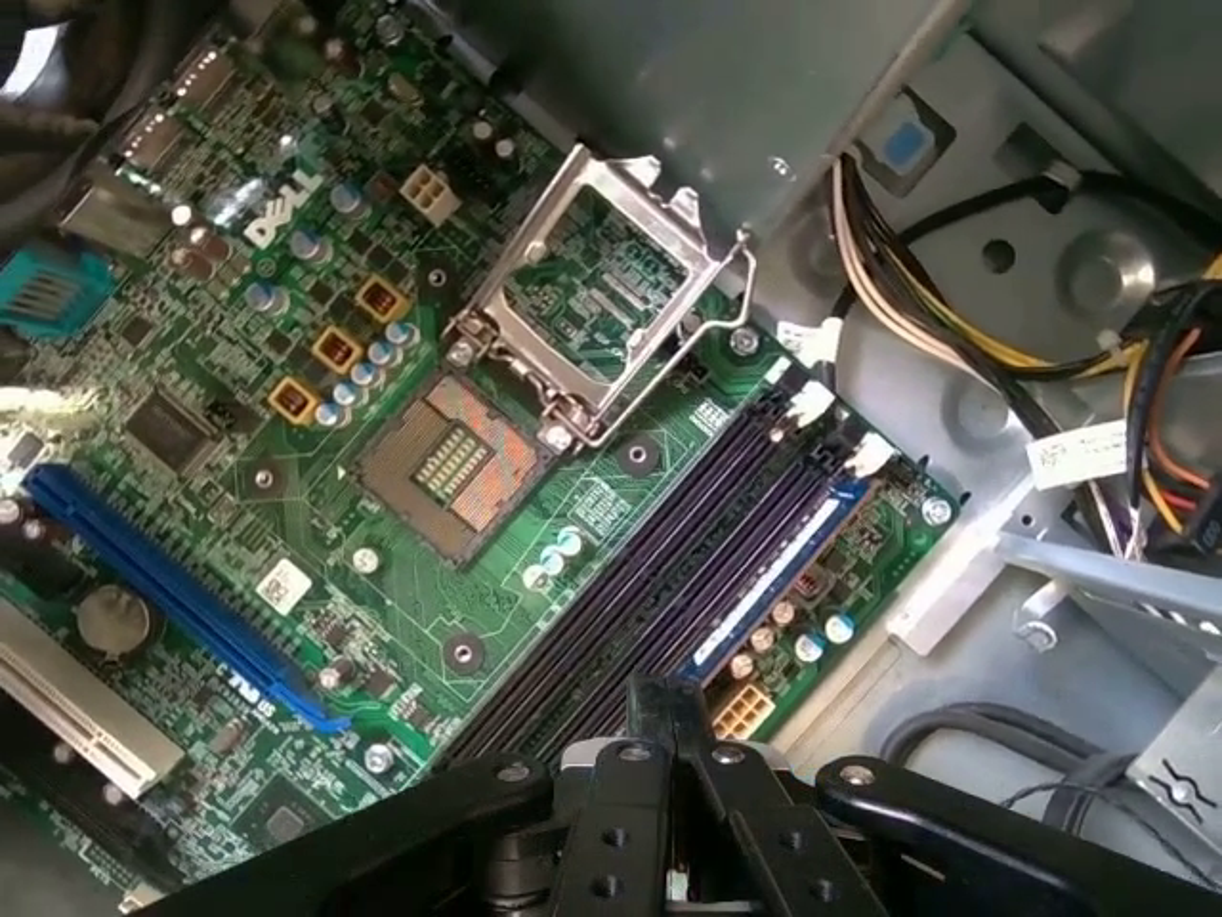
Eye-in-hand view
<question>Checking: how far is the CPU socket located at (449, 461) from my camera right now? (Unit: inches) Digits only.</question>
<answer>8.4</answer>
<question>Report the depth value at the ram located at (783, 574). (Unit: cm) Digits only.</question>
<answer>18.5</answer>
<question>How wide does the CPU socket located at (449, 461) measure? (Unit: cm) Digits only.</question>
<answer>4.1</answer>
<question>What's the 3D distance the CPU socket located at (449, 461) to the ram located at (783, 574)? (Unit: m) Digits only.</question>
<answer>0.096</answer>
